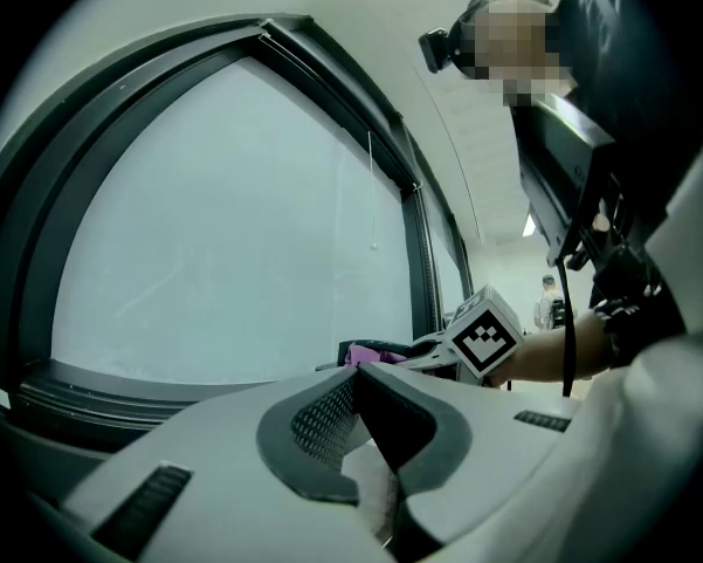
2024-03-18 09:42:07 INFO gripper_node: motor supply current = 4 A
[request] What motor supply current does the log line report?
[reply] The log reports a motor supply current of 4 A.
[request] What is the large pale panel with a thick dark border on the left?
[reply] A dark-framed window
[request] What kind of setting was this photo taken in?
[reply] It was taken indoors, in a room with pale walls.
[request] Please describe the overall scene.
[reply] A wide fisheye view shows a gripper with dark, textured jaws in front of a large window with a dark frame. On the right, a person in dark clothing with a blurred face reaches forward near a white cube with a black-and-white marker. Another person stands farther back in the room.
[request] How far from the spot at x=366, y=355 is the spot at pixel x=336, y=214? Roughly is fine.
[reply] 12 inches
